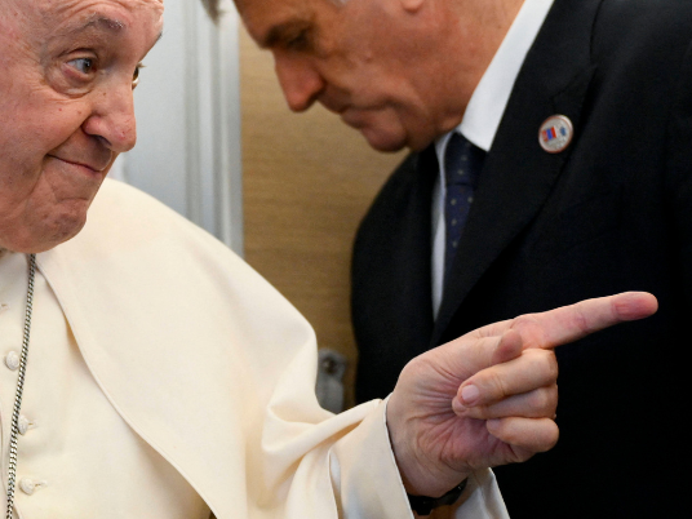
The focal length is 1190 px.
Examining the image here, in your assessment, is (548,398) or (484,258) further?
(484,258)

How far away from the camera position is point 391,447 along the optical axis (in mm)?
1587

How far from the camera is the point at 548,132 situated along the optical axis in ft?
6.89

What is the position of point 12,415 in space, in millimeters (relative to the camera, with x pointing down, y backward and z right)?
(210, -1563, -448)

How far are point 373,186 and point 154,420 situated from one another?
1243 mm

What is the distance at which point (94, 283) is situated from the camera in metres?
1.77

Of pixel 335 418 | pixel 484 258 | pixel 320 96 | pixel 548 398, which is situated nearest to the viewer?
pixel 548 398

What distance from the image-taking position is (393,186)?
8.42 feet

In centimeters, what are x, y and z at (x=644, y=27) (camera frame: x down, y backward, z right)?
(-40, -210, 51)

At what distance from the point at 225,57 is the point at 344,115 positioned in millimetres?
388

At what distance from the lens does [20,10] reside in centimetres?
151

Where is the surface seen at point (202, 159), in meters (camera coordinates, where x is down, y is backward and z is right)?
(-0.23, -2.70, -0.33)

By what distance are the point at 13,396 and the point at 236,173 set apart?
3.64ft

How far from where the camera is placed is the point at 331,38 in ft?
7.59

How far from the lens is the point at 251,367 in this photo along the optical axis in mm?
1862

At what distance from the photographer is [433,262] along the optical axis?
2332 millimetres

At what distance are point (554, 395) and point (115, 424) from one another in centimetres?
60

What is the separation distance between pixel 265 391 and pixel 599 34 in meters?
0.91

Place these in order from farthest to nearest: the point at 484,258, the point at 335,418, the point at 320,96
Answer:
the point at 320,96 → the point at 484,258 → the point at 335,418

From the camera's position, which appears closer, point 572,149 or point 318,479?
point 318,479

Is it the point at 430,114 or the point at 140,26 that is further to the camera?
the point at 430,114

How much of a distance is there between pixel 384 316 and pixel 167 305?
65 centimetres

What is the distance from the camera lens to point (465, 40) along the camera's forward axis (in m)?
2.29
